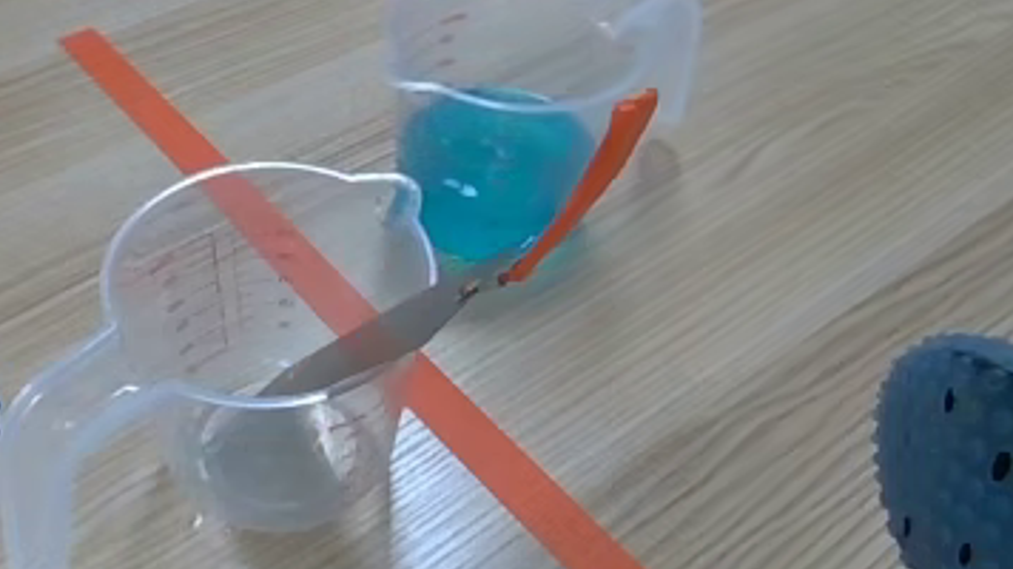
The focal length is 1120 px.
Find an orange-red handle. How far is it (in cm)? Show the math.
Position in the image: (633, 115)
Edge pixels: (523, 280), (651, 88)
Size in the image = sqrt((651 - 523)^2 + (280 - 88)^2) = 231 px
True size ≈ 8.4 cm
Distance = focal length * true size / size in the image = 1120 * 8.4 / 231 = 40.7 cm
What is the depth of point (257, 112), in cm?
49.1
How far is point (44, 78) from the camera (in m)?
0.501
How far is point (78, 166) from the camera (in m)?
0.464
